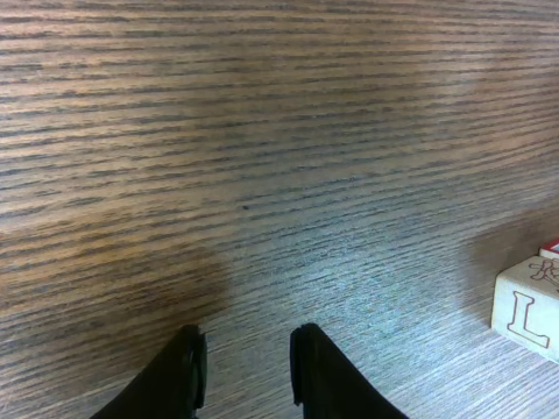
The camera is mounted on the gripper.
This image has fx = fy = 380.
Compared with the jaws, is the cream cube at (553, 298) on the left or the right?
right
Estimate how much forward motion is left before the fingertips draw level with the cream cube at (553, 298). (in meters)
0.044 meters
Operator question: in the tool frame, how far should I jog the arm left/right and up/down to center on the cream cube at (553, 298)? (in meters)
right by 0.117 meters and down by 0.022 meters
